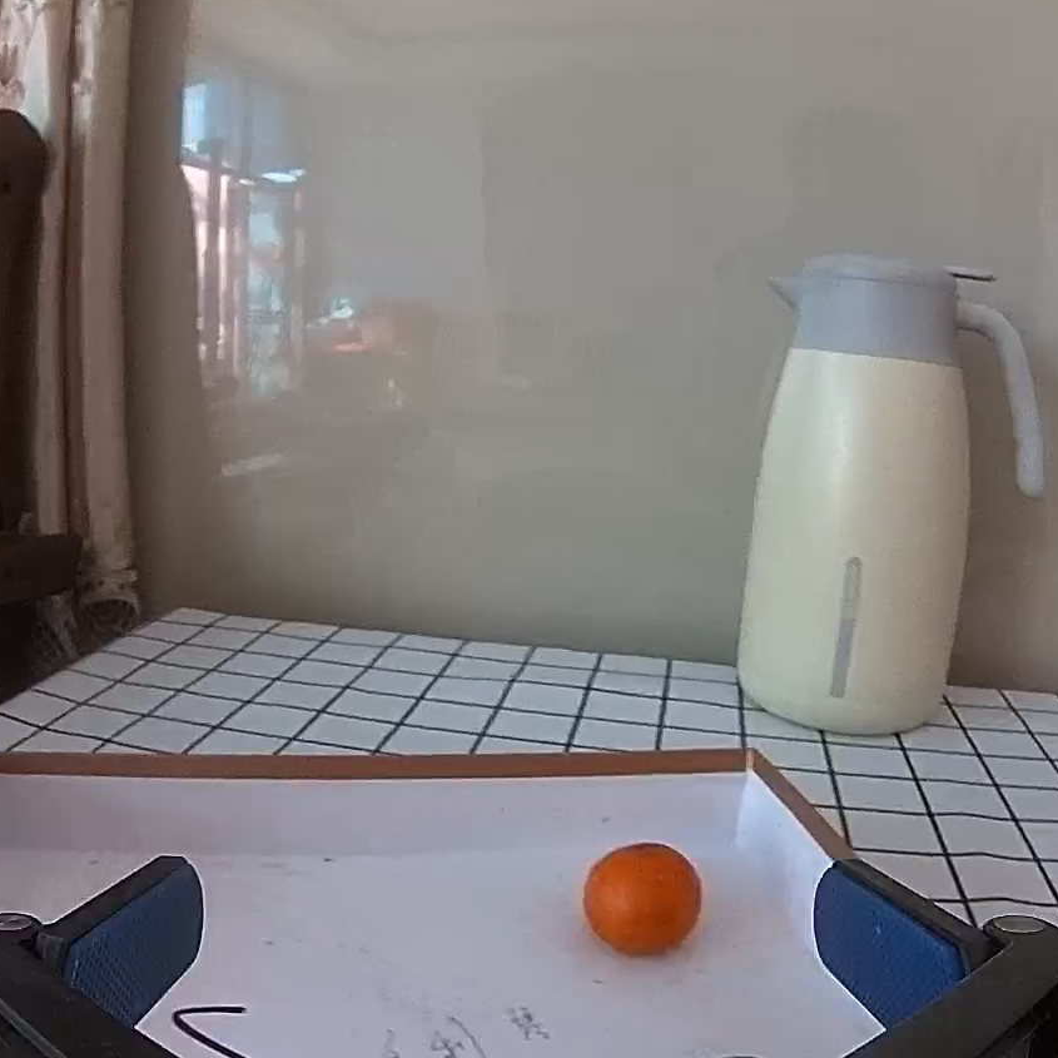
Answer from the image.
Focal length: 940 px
- Which side of the cream thermos jug, left or right, should a spoon go if it must sit between the cream thermos jug and the orange fruit near (640, 898) in the picture?
- left
- If the cream thermos jug is handed over to where the orange fruit near (640, 898) sits, which way does it travel in the image, right or left?
- left
